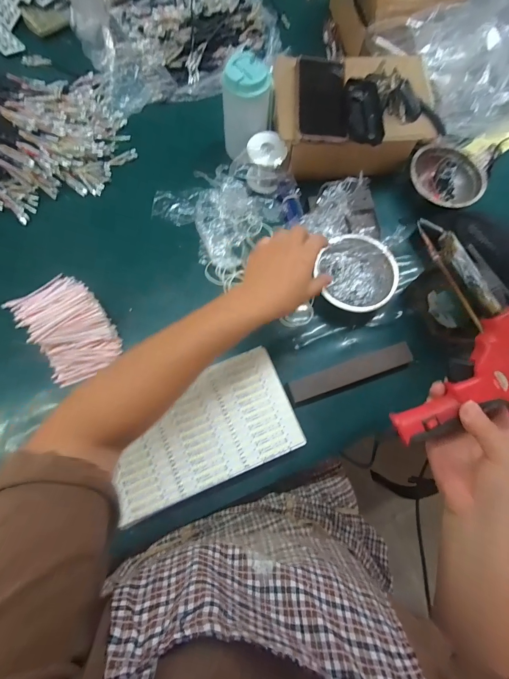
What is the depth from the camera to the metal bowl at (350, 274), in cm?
51.4
